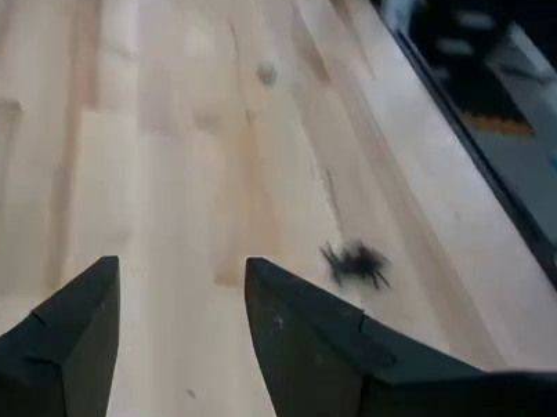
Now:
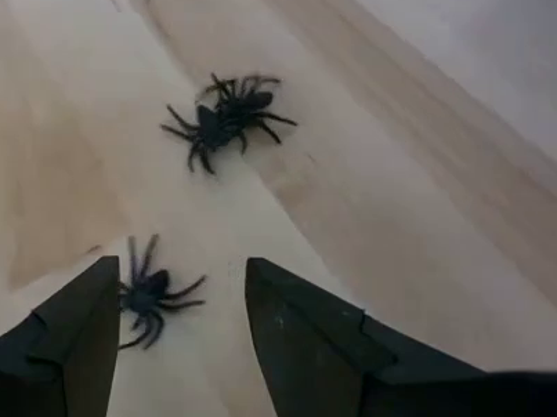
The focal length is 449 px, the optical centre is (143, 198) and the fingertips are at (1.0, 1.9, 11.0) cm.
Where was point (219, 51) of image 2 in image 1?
[361, 228]
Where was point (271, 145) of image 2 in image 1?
[374, 289]
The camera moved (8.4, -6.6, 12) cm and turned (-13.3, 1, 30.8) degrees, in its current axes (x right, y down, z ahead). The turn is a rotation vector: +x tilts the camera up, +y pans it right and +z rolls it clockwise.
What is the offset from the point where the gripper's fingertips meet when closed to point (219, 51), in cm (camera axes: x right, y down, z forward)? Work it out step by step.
Match in image 1: (361, 228)
Lens distortion: small
Corrected for the turn = (361, 228) rotated by (13.3, -1, -30.8) degrees = (317, 9)
Parallax in x = 317 − 219 = 98 px
Pixels from centre = 317 − 143 = 174 px
Depth = (focal length × move right − pixels from centre × move ahead) / parallax = (449 × 8.4 − 174 × 12) / 98 = (3771.6 − 2088) / 98 = 1683.6 / 98 = 17.2 cm
Right of the camera = (x − centre x) × depth / focal length = (219 − 143) × 17.2 / 449 = 2.9 cm
Down from the camera = (y − centre y) × depth / focal length = (51 − 198) × 17.2 / 449 = -5.6 cm
From the fingertips = (right, down, depth) − fingertips = (2.9, -5.6, 17.2) − (1.0, 1.9, 11.0) = (1.9, -7.5, 6.2) cm
Between the fingers? no
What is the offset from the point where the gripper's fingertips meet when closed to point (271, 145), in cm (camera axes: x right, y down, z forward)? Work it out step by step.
Match in image 1: (374, 289)
Lens distortion: small
Corrected for the turn = (374, 289) rotated by (13.3, -1, -30.8) degrees = (354, 59)
Parallax in y = 59 − 145 = -86 px
Pixels from centre = 59 − 198 = -139 px
Depth = (focal length × move down − pixels from centre × move ahead) / parallax = (449 × (-6.6) − (-139) × 12) / (-86) = (-2963.4 − (-1668)) / (-86) = -1295.4 / (-86) = 15.1 cm
Right of the camera = (x − centre x) × depth / focal length = (271 − 143) × 15.1 / 449 = 4.3 cm
Down from the camera = (y − centre y) × depth / focal length = (145 − 198) × 15.1 / 449 = -1.8 cm
From the fingertips = (right, down, depth) − fingertips = (4.3, -1.8, 15.1) − (1.0, 1.9, 11.0) = (3.3, -3.7, 4.1) cm
Between the fingers? no
